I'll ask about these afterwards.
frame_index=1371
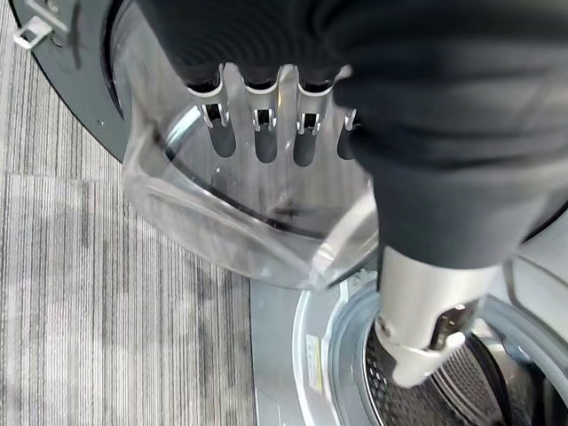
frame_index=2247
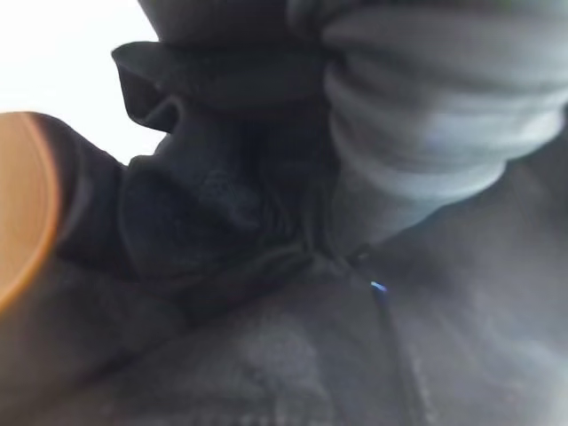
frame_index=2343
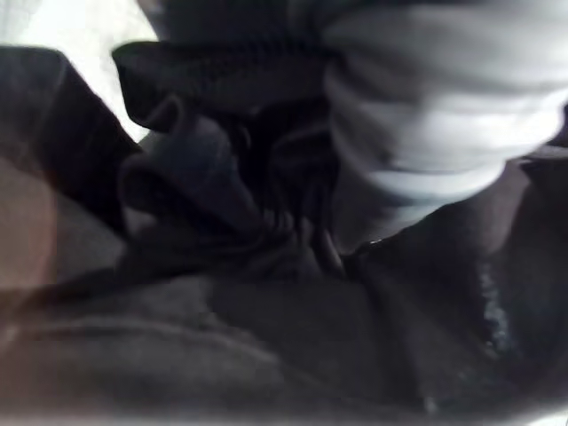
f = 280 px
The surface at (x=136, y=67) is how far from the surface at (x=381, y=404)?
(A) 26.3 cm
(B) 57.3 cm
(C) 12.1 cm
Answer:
(C) 12.1 cm
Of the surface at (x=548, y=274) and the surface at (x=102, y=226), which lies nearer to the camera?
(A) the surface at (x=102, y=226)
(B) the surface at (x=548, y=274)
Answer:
(B) the surface at (x=548, y=274)
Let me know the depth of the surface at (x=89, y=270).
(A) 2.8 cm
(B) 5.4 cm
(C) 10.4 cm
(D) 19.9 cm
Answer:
(C) 10.4 cm
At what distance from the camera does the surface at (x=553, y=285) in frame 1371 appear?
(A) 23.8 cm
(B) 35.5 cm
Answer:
(A) 23.8 cm
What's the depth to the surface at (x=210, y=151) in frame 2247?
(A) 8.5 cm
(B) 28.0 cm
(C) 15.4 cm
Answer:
(A) 8.5 cm
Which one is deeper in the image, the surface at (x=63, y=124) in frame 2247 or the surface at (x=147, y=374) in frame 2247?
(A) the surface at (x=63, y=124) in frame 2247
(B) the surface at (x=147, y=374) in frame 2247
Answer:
(A) the surface at (x=63, y=124) in frame 2247
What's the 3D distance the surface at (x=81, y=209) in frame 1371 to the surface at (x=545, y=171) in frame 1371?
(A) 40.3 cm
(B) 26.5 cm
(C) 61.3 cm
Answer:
(C) 61.3 cm
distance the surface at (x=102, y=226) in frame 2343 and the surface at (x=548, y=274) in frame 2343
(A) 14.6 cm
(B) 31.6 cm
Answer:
(A) 14.6 cm
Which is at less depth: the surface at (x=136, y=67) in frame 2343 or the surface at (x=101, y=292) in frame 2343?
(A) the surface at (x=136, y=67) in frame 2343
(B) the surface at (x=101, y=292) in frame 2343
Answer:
(B) the surface at (x=101, y=292) in frame 2343
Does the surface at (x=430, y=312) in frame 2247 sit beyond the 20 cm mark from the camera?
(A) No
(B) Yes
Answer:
(A) No
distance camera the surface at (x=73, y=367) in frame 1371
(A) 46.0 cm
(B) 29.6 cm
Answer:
(A) 46.0 cm
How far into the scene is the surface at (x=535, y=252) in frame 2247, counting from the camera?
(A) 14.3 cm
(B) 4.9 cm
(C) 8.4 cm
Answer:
(C) 8.4 cm
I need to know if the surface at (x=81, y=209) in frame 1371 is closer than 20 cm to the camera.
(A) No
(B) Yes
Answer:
(A) No
